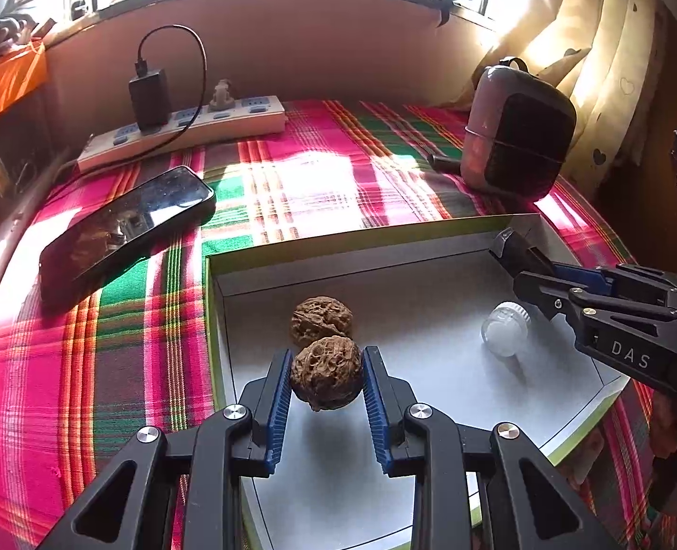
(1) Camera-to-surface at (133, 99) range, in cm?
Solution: Maybe 21.7 centimeters.
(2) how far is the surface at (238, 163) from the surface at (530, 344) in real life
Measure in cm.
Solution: 28.1 centimeters
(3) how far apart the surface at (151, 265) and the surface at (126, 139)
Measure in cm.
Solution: roughly 19.6 centimeters
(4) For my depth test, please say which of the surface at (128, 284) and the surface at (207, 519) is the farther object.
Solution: The surface at (128, 284) is more distant.
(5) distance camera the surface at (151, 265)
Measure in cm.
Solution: Depth: 16.7 centimeters.
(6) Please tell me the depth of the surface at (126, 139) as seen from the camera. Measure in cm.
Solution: Roughly 23.7 centimeters.
